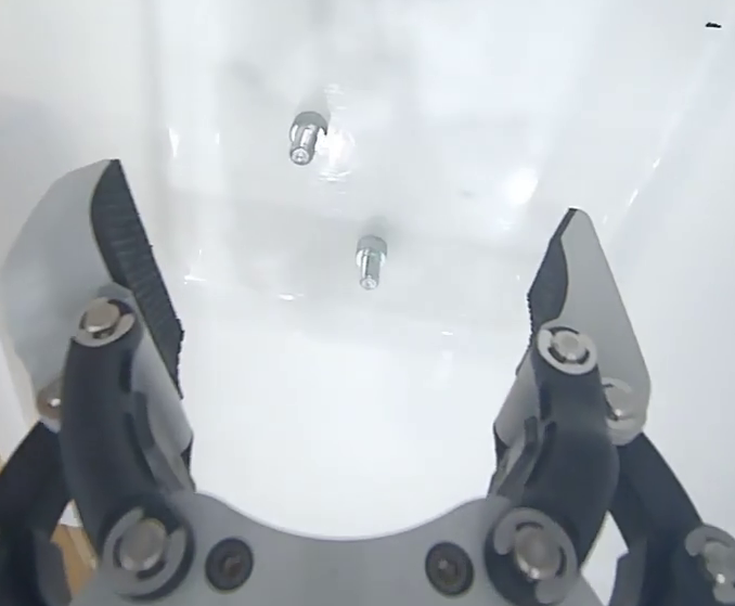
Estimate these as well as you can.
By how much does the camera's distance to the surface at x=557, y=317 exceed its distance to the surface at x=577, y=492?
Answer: 1.0 inches
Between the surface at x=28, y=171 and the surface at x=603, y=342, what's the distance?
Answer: 8.2 inches
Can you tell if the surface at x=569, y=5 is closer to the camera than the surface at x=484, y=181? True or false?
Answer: True
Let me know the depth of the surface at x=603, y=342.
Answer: 3.8 inches
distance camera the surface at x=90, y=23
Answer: 6.0 inches
